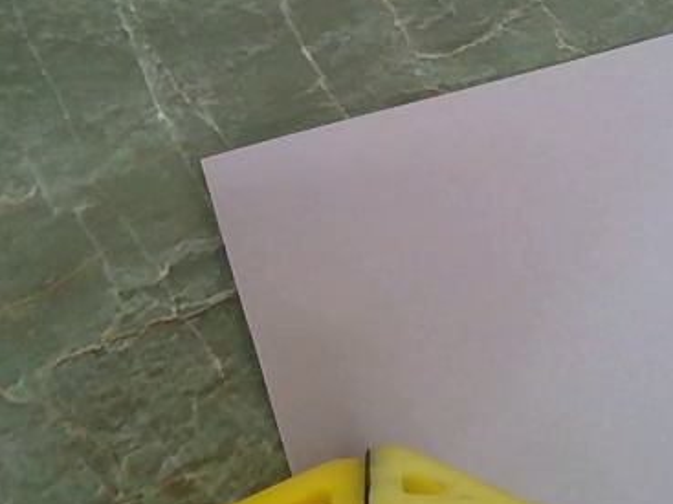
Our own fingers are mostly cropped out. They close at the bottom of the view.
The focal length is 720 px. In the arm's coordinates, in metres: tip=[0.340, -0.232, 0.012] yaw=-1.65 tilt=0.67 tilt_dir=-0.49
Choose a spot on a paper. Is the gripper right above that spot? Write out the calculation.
Paper: pixel (563, 277)
Going straight down, the gripper lands at: (376, 488)
Error right in the picture ~ 0.029 m
Error up in the picture ~ 0.028 m
Picture right, in the arm's axes = (cos(yaw), sin(yaw)) = (cos(-1.65), sin(-1.65)) = (-0.079, -0.997)
Picture up, in the arm's axes = (-sin(yaw), cos(yaw)) = (0.997, -0.079)
Move = error right * picture right + error up * picture up = 0.029 * (-0.079, -0.997) + 0.028 * (0.997, -0.079) = (0.026, -0.031) m
Goal = tip + move = (0.340, -0.232) + (0.026, -0.031) = (0.366, -0.263) m
Length of the move = sqrt(0.026**2 + (-0.031)**2) = 0.040 m
Lined up (within 0.02 m)? 0.040 >= 0.02, so no
